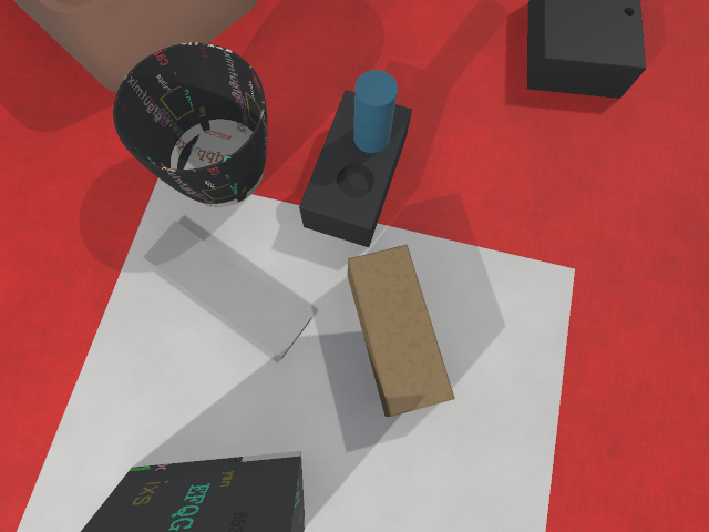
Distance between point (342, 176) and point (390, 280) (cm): 6.9 centimeters
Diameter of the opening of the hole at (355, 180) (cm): 2.1 centimeters
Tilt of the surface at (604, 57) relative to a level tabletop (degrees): 0°
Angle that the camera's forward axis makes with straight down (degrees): 17°
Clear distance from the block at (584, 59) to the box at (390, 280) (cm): 15.2 centimeters
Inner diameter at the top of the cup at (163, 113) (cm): 7.2 centimeters
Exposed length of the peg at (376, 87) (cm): 4.4 centimeters
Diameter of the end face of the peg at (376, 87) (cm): 2.1 centimeters
